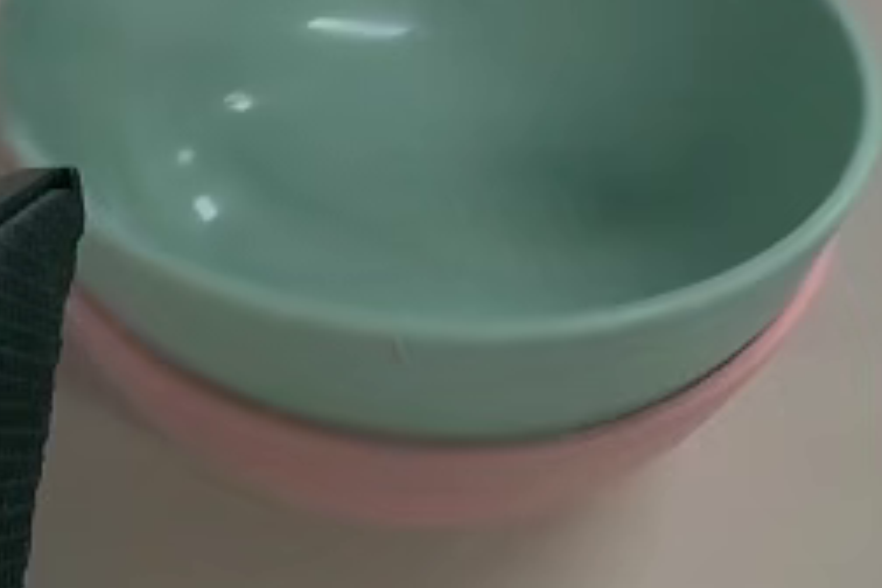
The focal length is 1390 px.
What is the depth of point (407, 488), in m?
0.187
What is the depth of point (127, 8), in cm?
24.5
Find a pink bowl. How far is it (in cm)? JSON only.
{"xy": [428, 453], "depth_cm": 18.0}
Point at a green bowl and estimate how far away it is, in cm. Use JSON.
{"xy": [446, 124], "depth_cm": 26.9}
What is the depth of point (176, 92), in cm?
25.3
